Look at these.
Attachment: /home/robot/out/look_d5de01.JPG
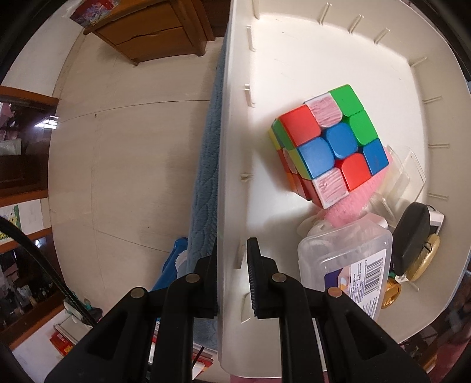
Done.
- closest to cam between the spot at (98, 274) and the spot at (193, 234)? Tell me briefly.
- The spot at (193, 234) is closest.
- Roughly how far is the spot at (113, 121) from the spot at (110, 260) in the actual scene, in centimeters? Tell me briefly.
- ~104.7 centimeters
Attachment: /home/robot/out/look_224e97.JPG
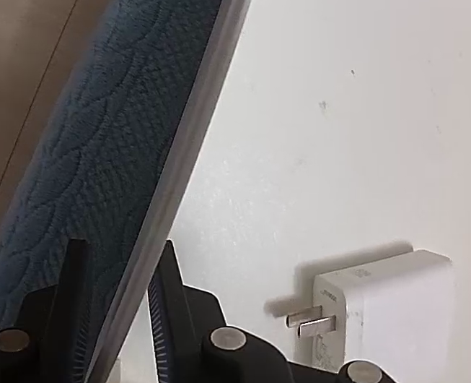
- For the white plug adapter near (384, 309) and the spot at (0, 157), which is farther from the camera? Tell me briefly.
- The spot at (0, 157) is the farther one.
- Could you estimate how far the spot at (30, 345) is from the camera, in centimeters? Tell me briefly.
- About 7.6 centimeters from the camera.
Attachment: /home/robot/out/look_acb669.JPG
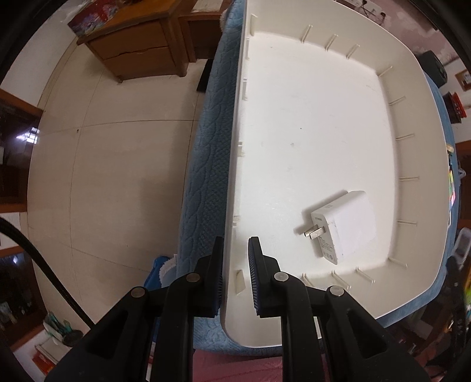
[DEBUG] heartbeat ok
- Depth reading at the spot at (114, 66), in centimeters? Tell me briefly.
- Somewhere near 81.4 centimeters.
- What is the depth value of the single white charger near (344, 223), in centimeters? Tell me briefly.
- The depth is 17.9 centimeters.
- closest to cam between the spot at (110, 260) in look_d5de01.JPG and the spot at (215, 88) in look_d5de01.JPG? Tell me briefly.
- Looks like the spot at (215, 88) in look_d5de01.JPG.
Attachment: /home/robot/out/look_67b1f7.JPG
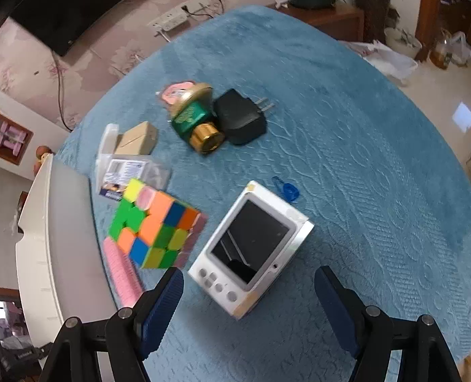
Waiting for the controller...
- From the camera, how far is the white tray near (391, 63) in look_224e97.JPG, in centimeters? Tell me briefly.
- It's roughly 21.7 centimeters from the lens.
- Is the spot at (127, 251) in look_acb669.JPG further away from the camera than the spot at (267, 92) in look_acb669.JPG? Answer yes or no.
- Yes
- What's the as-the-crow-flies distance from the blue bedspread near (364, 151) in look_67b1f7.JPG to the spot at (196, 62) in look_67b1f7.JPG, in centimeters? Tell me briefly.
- They're about 27.1 centimeters apart.
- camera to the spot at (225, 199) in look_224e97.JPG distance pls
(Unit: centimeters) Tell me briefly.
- Looks like 20.4 centimeters.
